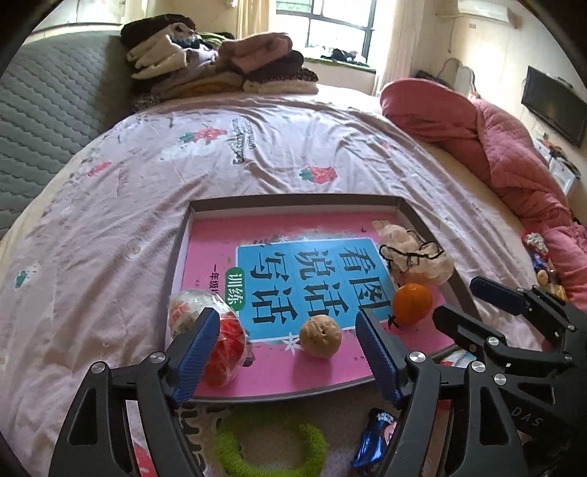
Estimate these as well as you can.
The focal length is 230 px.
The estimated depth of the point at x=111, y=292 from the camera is nineteen centimetres.
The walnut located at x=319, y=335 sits sixteen centimetres from the camera.
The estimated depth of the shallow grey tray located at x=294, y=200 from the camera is twenty-nine centimetres.
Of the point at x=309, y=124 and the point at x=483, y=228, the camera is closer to the point at x=483, y=228.
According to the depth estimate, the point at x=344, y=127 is fifty-four centimetres from the camera.
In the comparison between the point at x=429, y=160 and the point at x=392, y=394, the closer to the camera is the point at x=392, y=394.
